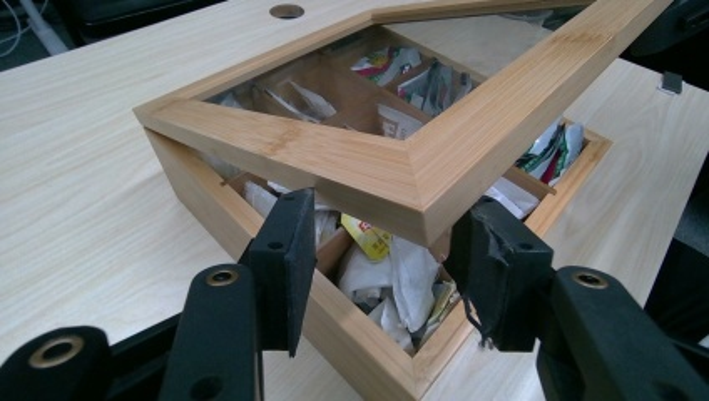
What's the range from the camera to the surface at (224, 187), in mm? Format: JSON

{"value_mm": 207}

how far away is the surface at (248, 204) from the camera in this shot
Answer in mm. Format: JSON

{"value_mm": 199}

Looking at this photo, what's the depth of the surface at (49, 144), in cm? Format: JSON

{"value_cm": 32.4}

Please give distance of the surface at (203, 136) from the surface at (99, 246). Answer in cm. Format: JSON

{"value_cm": 15.3}

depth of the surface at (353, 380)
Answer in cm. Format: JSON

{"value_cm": 20.0}

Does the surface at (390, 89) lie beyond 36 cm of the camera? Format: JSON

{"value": false}

